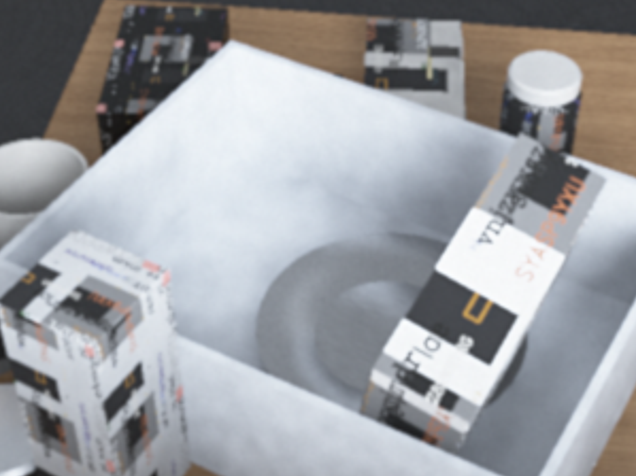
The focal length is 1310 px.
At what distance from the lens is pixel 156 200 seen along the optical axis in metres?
1.049

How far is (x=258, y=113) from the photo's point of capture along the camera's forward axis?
110.7 centimetres

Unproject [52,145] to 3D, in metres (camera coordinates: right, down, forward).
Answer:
(-0.204, -0.071, 1.016)

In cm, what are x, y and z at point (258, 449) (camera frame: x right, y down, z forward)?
(-3.9, 13.8, 86.2)

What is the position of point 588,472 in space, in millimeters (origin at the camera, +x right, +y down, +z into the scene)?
(185, 161, 893)

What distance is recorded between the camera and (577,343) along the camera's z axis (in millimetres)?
991

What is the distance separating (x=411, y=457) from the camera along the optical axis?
2.559ft

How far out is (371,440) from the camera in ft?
2.593

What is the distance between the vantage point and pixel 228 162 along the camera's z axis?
44.77 inches

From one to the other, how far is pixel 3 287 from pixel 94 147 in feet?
0.952

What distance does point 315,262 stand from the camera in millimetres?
1037

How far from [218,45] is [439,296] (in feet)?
1.572

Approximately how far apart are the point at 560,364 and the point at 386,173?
0.710 feet

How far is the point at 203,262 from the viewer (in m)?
1.057

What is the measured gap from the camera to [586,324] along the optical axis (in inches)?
39.58
